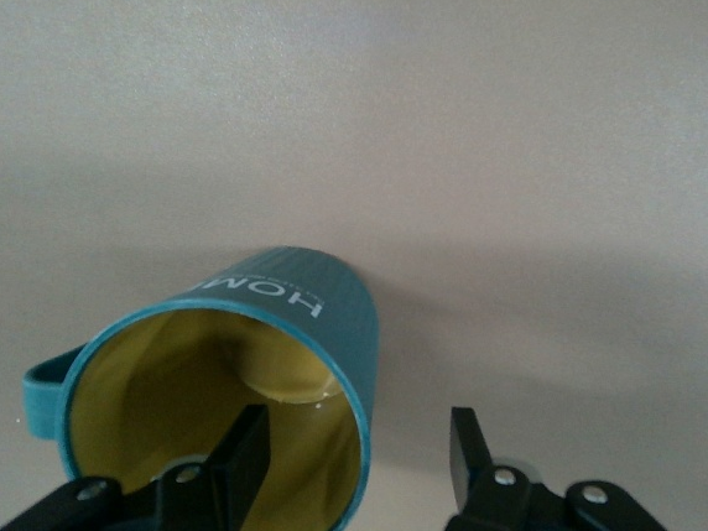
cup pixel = column 293, row 305
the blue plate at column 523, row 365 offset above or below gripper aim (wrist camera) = Can't see any blue plate.
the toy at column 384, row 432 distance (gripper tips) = Can't see any toy.
